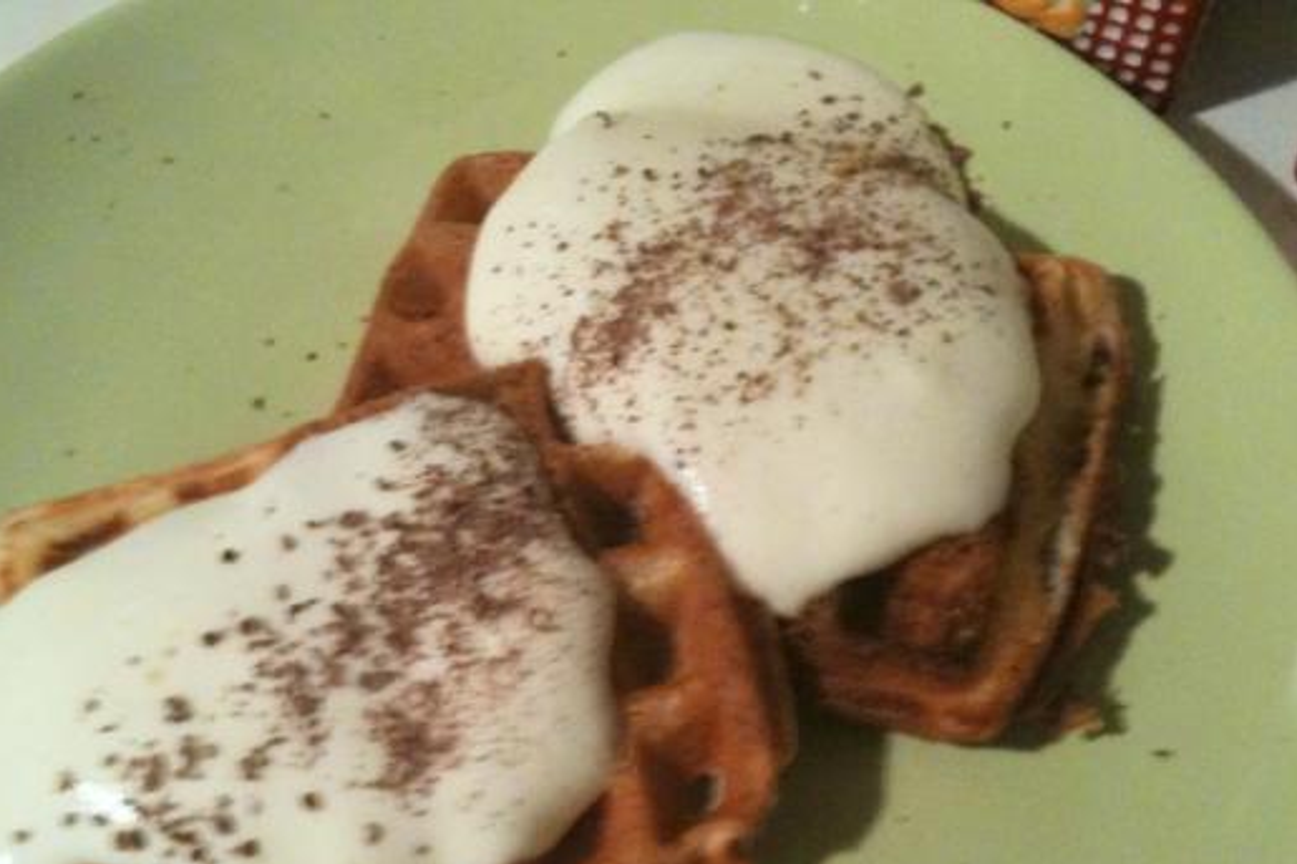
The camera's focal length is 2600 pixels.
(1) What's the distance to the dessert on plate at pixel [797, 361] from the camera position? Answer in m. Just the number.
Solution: 0.415
